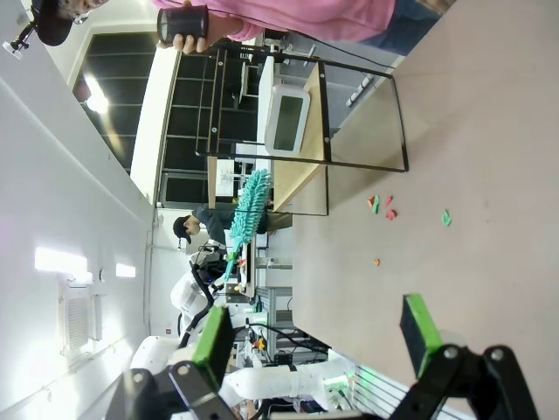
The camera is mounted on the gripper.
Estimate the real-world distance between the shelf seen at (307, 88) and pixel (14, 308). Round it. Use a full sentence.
The distance of the shelf seen at (307, 88) from pixel (14, 308) is about 8 ft.

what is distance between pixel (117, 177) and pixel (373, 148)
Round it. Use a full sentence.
distance from pixel (117, 177) to pixel (373, 148) is roughly 13 ft

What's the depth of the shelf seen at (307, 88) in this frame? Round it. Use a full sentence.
The depth of the shelf seen at (307, 88) is 2 ft.

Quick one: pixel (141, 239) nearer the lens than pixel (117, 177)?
no

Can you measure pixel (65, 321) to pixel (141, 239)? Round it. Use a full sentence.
Pixel (65, 321) and pixel (141, 239) are 9 ft apart.

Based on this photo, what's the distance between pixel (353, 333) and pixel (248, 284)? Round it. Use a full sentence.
From pixel (353, 333) to pixel (248, 284) it is 6 ft.

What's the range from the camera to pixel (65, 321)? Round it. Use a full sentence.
Pixel (65, 321) sits 8 ft from the camera.

